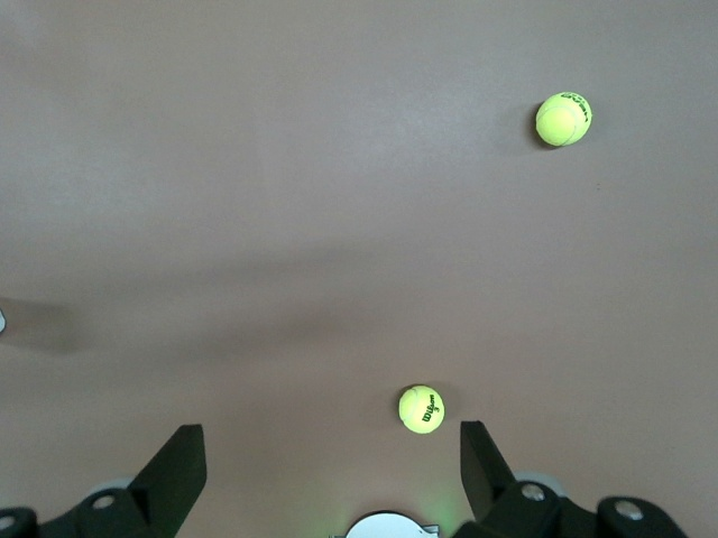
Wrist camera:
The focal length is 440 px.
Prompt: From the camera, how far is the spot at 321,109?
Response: 59.9 centimetres

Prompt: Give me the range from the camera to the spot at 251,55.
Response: 58.4 centimetres

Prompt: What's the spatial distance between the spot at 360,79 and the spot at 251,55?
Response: 15.1 centimetres

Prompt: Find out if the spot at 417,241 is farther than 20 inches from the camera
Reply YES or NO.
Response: YES

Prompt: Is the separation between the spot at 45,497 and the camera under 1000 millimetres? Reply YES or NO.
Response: YES

